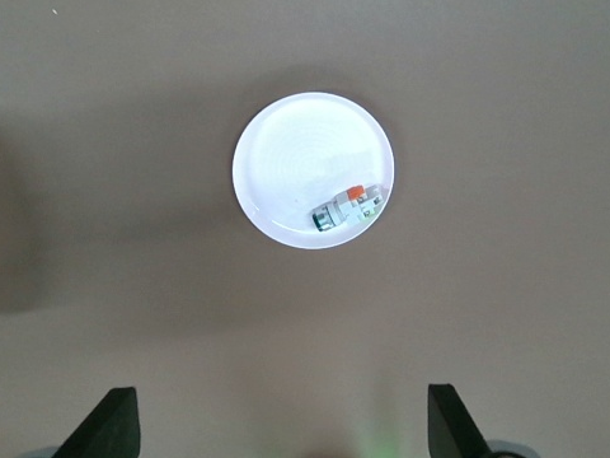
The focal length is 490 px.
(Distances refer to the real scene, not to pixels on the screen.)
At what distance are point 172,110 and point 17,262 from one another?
0.914 ft

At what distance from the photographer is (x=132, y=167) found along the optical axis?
569mm

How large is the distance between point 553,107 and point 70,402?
2.400ft

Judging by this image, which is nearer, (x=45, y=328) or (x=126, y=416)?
(x=126, y=416)

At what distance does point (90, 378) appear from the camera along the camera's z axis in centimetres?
67.6

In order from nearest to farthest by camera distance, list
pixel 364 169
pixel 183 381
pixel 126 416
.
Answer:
pixel 126 416 < pixel 364 169 < pixel 183 381

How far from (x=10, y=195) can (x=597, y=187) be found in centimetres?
70.2

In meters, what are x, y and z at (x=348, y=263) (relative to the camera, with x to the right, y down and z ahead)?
(0.055, 0.043, 0.620)

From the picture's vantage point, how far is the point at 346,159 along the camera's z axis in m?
0.567

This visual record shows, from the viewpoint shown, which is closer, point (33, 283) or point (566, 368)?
point (33, 283)

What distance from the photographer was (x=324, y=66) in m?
0.531

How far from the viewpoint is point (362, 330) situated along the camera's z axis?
0.657 metres

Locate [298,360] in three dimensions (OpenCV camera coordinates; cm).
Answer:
(-0.9, 17.8, 67.3)

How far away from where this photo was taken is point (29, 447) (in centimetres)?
71.9

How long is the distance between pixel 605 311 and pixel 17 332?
0.782 metres

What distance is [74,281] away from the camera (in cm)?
62.2

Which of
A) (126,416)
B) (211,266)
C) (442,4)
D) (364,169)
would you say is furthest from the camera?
(211,266)

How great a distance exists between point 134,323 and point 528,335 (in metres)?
0.527

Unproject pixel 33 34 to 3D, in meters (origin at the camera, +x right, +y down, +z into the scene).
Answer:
(-0.285, -0.204, 0.513)

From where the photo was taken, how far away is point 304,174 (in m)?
0.572

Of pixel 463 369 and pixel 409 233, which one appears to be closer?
pixel 409 233

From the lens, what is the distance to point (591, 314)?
0.655 m

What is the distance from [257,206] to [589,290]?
45.0cm
